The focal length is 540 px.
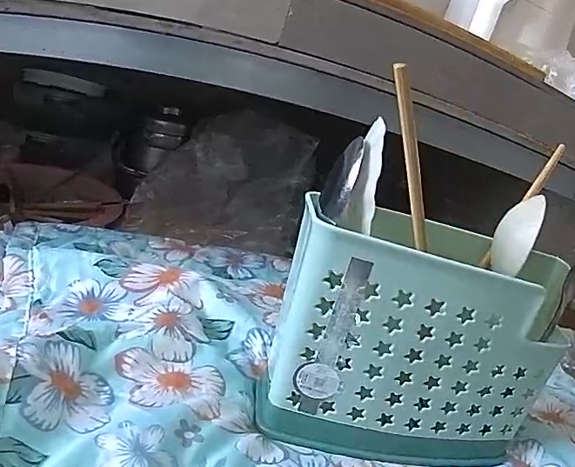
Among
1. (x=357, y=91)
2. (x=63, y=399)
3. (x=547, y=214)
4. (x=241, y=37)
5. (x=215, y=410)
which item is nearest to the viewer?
(x=63, y=399)

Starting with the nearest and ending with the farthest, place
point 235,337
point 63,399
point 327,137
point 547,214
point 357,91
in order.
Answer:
point 63,399
point 235,337
point 357,91
point 547,214
point 327,137

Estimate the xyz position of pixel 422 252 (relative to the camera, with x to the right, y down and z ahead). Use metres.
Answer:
(0.068, 0.008, 0.264)

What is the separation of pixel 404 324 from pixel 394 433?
0.08 m

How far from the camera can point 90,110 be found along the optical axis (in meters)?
0.82

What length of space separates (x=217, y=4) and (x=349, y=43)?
11.9 centimetres

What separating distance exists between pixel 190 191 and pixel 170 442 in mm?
429

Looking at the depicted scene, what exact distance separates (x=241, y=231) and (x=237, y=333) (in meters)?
0.29

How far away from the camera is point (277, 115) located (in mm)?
706

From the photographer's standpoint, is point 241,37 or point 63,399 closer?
point 63,399

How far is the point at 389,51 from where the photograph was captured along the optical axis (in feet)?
1.52

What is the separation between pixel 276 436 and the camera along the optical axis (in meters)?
0.31

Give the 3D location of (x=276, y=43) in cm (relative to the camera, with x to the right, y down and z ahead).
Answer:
(-1.0, -16.4, 43.9)

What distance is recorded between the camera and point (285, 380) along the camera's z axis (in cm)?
30.2

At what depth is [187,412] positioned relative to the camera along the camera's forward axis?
0.944 ft

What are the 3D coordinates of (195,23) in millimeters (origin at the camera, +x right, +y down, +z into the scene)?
(-75, -176, 417)

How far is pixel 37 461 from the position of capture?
0.758 feet

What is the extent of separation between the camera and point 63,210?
663 mm

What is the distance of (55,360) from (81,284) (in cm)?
11.5

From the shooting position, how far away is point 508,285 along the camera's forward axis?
26.9 cm

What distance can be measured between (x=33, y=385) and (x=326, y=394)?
0.550 feet

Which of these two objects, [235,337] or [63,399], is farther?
[235,337]

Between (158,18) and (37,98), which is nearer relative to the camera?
(158,18)
